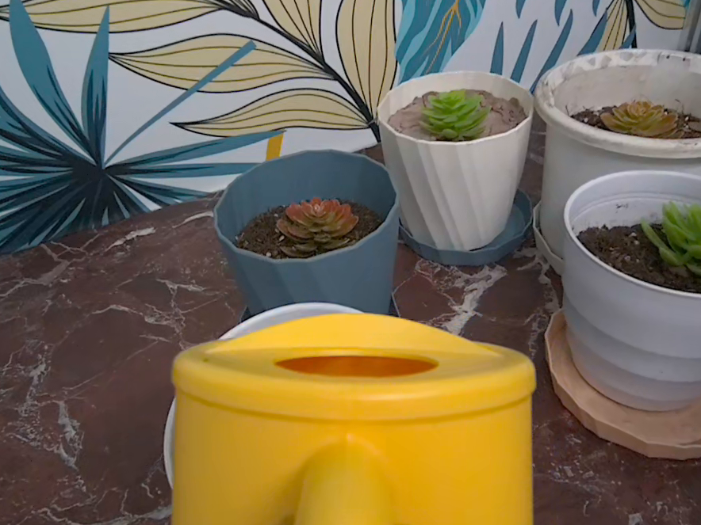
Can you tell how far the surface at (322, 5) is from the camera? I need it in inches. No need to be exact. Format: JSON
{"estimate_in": 24}

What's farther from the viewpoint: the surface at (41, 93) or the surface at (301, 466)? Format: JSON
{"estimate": "surface at (41, 93)"}

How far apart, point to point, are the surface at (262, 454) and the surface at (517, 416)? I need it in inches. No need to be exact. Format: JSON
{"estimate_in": 2}

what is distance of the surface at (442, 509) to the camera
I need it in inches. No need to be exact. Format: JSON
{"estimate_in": 4}

